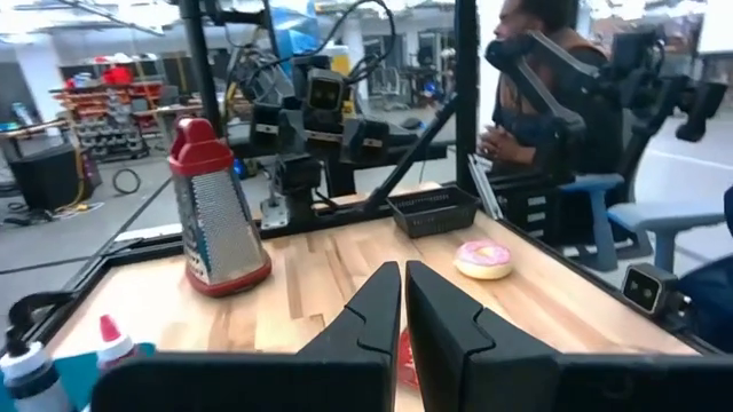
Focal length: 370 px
1. How far would I have to move to get from the spot at pixel 36,179 to the spot at pixel 96,107 in a straight line?
[a] 359.4 cm
[b] 663.0 cm
[c] 194.8 cm
[d] 105.6 cm
[d]
2. Say the depth of the spot at pixel 242,260.
[a] 94.5 cm
[b] 56.1 cm
[b]
3. The spot at pixel 138,330 or the spot at pixel 36,179, farther from camera?
[a] the spot at pixel 138,330
[b] the spot at pixel 36,179
[b]
4. For the spot at pixel 527,291 and the spot at pixel 434,283, which is farther from the camera?
[a] the spot at pixel 434,283
[b] the spot at pixel 527,291
[b]
5. Check: the spot at pixel 96,107 nearer than 200 cm to camera?
[a] No
[b] Yes
[a]
6. Work out how far the spot at pixel 41,87 is from the camera's viewpoint.
[a] 396.0 cm
[b] 811.0 cm
[c] 1661.1 cm
[a]
